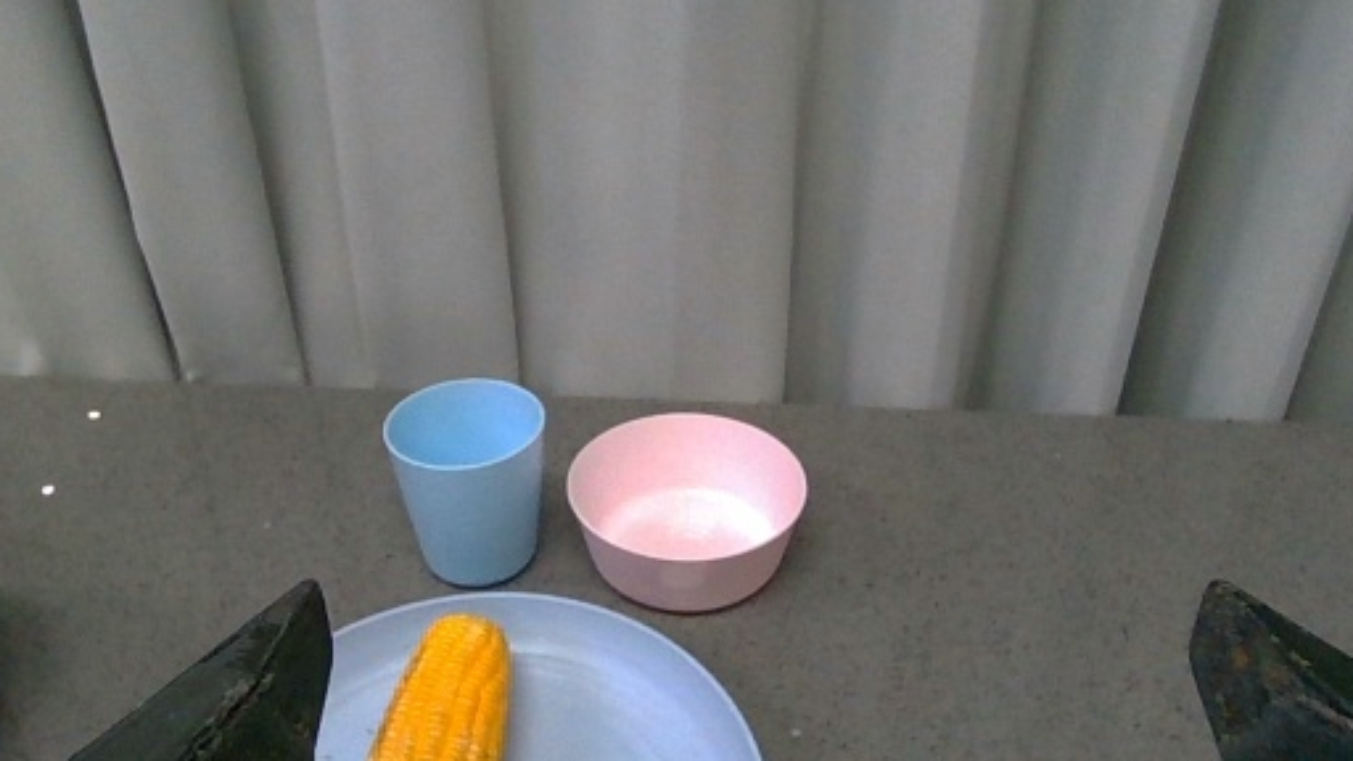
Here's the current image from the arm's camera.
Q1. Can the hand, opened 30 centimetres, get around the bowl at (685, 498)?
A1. yes

